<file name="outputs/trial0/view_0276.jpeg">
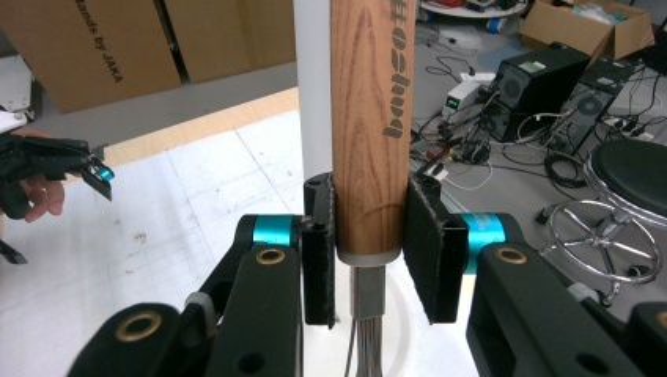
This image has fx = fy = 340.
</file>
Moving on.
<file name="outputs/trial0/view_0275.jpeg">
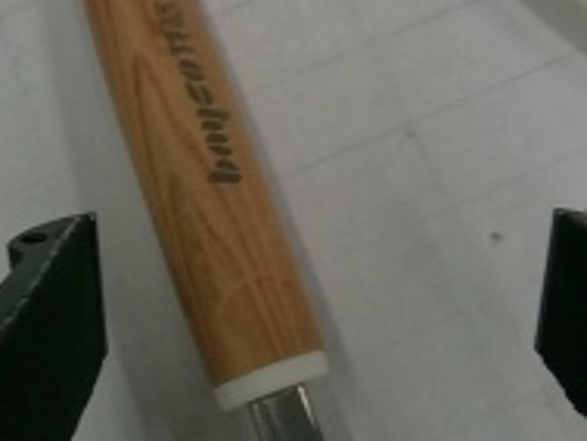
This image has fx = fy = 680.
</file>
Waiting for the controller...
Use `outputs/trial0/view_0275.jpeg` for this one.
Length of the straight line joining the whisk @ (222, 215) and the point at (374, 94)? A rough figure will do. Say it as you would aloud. Five centimetres
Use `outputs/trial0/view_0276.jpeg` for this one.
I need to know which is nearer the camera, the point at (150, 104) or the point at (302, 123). The point at (302, 123)
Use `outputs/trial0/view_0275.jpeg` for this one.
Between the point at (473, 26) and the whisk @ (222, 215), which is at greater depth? The point at (473, 26)
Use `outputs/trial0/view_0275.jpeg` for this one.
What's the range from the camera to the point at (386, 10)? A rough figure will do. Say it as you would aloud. Fifteen centimetres
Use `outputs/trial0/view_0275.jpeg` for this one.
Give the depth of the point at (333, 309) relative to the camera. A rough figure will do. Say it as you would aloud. Thirteen centimetres
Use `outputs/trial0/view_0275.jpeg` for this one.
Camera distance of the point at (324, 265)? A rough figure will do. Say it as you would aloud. Thirteen centimetres
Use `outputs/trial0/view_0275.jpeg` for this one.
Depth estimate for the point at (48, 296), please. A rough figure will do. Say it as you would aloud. Eight centimetres
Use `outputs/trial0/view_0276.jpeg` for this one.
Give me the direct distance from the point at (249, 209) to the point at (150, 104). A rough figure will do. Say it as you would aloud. One hundred seventy-two centimetres
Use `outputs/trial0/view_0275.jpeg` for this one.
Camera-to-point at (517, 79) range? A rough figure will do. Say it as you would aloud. Fourteen centimetres
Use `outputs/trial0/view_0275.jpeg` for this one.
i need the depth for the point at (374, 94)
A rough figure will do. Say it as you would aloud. Fourteen centimetres
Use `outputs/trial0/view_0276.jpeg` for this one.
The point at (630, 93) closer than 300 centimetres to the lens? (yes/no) Yes
